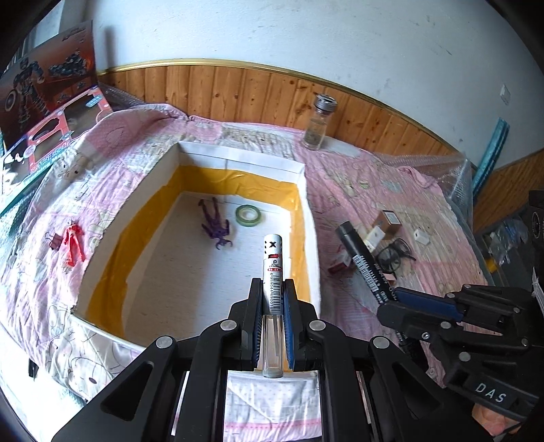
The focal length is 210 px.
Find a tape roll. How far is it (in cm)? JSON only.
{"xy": [248, 215], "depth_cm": 39.0}
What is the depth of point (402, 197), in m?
0.601
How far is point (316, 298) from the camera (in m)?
0.185
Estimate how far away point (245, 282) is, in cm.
30.7
